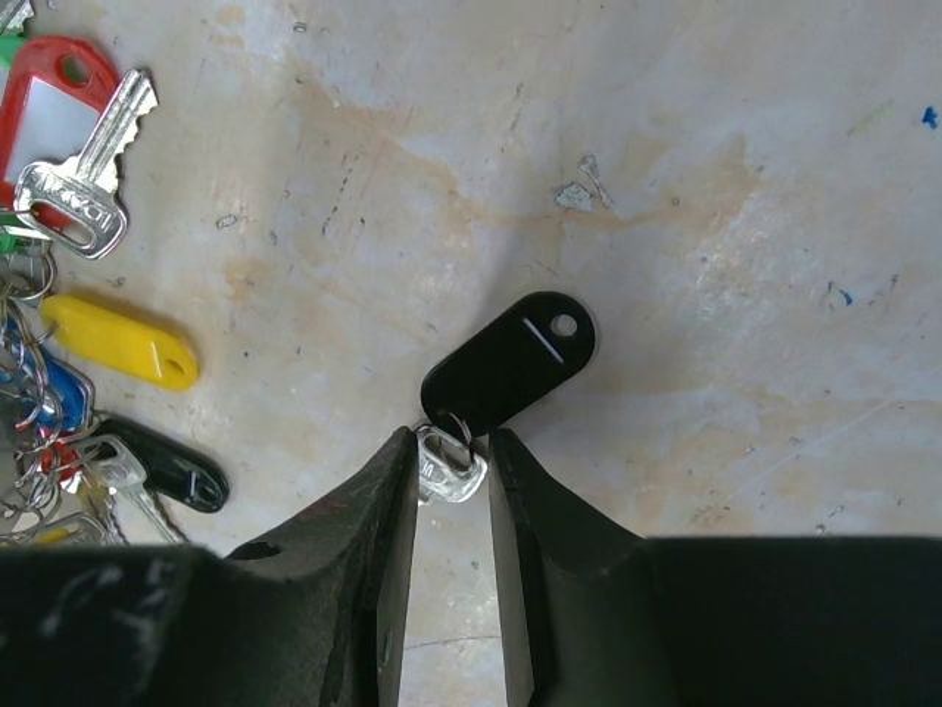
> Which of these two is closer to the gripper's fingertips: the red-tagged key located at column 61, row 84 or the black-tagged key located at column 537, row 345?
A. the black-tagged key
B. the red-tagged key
A. the black-tagged key
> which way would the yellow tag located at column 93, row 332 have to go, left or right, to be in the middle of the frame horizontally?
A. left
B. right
B. right
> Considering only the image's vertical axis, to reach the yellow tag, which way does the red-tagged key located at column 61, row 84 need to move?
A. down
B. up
A. down
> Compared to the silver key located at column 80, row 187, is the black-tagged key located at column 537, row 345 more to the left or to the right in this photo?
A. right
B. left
A. right
